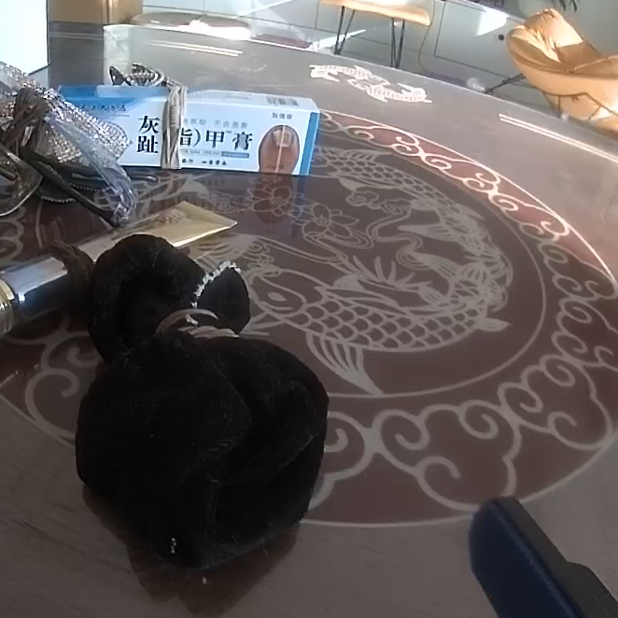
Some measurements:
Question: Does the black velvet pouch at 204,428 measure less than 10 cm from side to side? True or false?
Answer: True.

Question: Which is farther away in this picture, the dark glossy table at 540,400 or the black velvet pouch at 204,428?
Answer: The dark glossy table.

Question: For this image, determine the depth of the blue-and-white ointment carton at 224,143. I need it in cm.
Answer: 29.6 cm.

